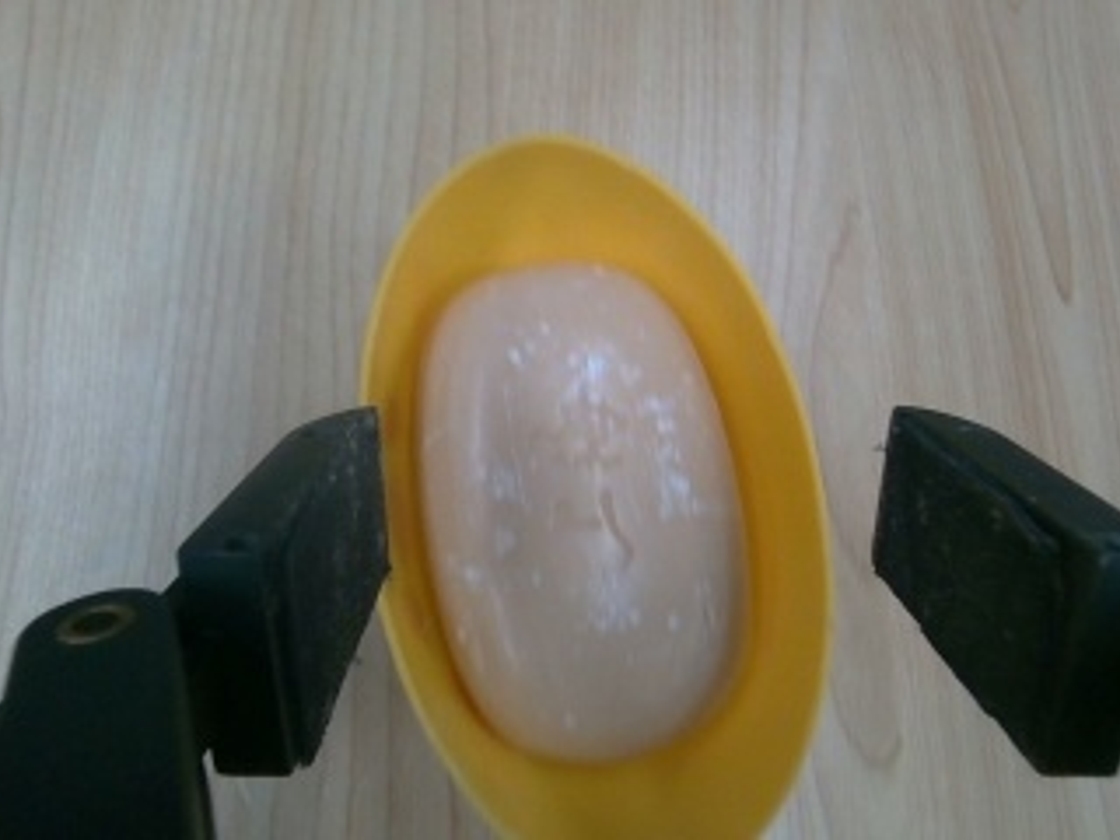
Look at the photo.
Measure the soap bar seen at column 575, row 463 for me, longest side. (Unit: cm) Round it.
9 centimetres
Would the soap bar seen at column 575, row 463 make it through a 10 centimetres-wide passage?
yep
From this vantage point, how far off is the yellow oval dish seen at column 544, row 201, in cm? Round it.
14 centimetres
